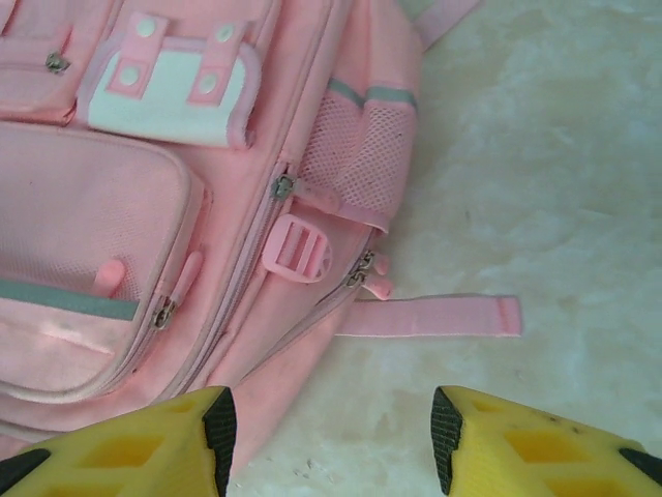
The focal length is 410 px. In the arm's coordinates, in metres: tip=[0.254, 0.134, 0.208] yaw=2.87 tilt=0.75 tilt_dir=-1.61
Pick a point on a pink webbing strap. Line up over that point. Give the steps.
Pink webbing strap: pixel (429, 316)
Spot straight below the gripper: (393, 380)
Offset right in the image ≈ 0.027 m
Offset up in the image ≈ 0.044 m
Image right, in the arm's axes = (cos(yaw), sin(yaw)) = (cos(2.87), sin(2.87)) = (-0.963, 0.268)
Image up, in the arm's axes = (-sin(yaw), cos(yaw)) = (-0.268, -0.963)
Move = offset right × image right + offset up × image up = 0.027 × (-0.963, 0.268) + 0.044 × (-0.268, -0.963) = (-0.038, -0.035) m
Goal = tip + move = (0.254, 0.134) + (-0.038, -0.035) = (0.216, 0.099) m
Distance to move = √((-0.038)² + (-0.035)²) = 0.052 m
Already lined up (within 0.02 m)? 0.052 ≥ 0.02, so no
